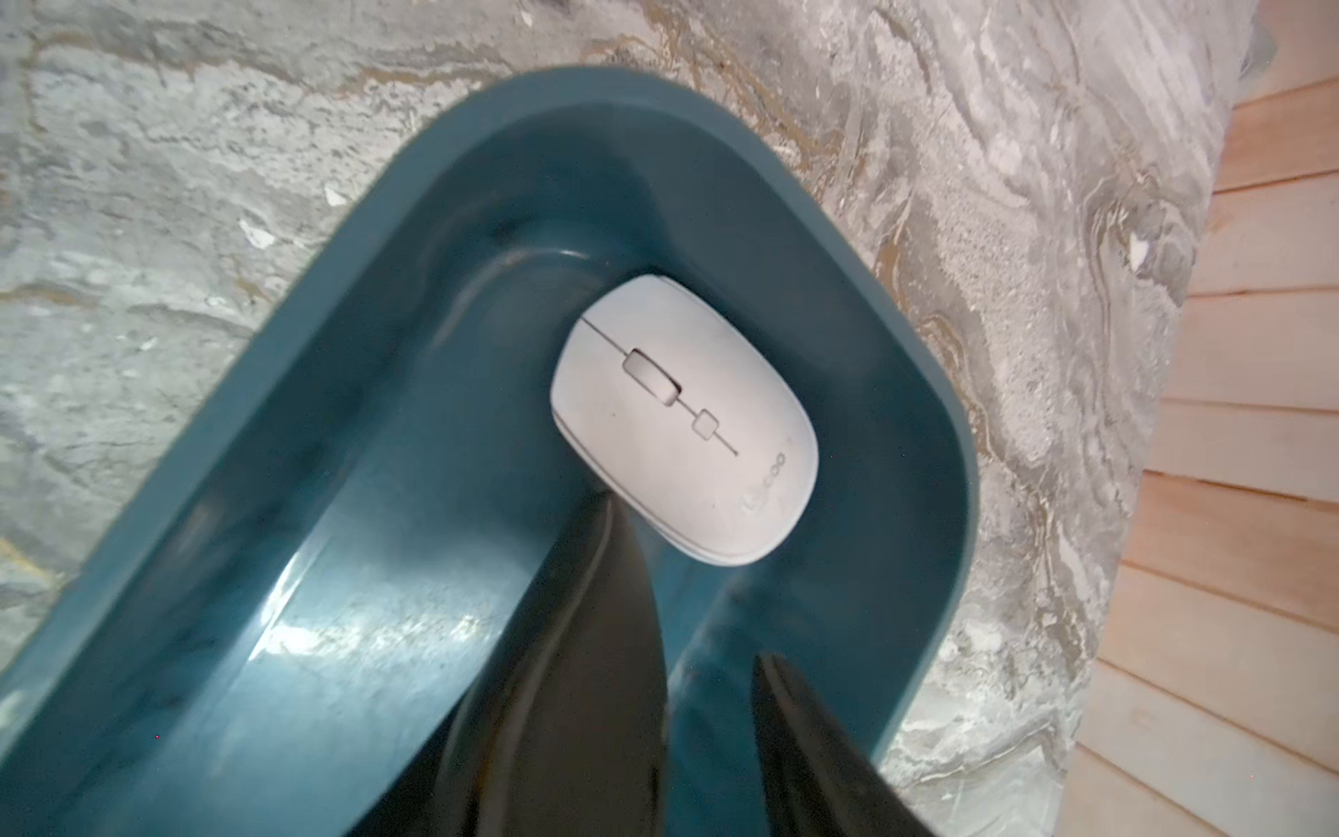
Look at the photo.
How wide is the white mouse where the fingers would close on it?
5.9 centimeters.
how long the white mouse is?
9.2 centimeters.
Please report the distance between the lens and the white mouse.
13.6 centimeters.
